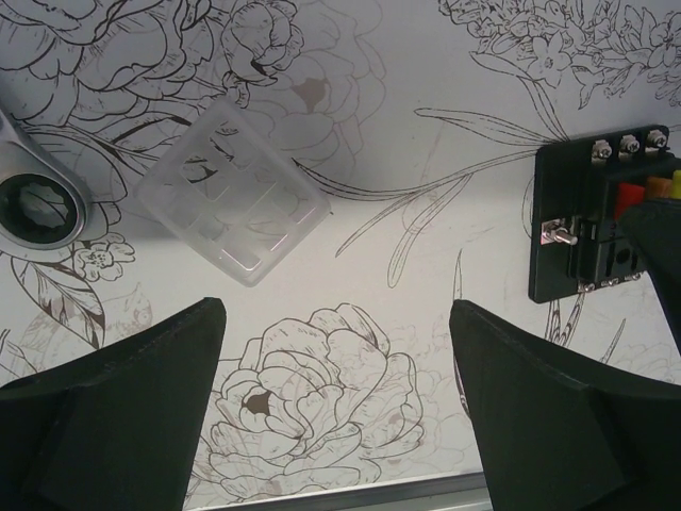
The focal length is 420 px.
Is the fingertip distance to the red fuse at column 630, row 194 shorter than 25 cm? Yes.
